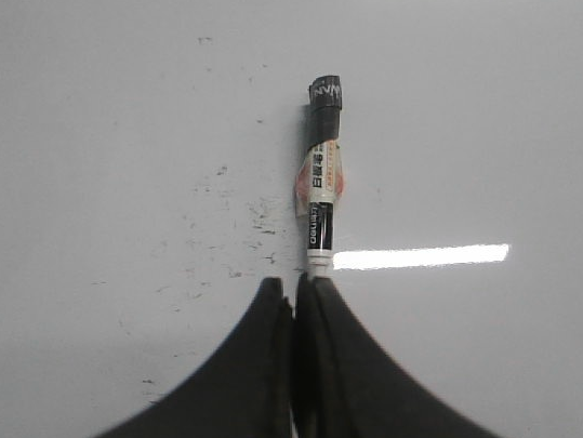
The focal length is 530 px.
The distance between the lens and the spot at <197, 361> is 32.7 cm.
The distance between the lens and the spot at <177, 405> is 7.0 cm.
The distance between the lens and the spot at <203, 333> is 32.9 cm.
The distance between the lens and the spot at <77, 411> is 32.4 cm.
The distance between the lens and the spot at <292, 171> is 34.3 cm.
The distance between the lens and the spot at <216, 167> is 34.4 cm.
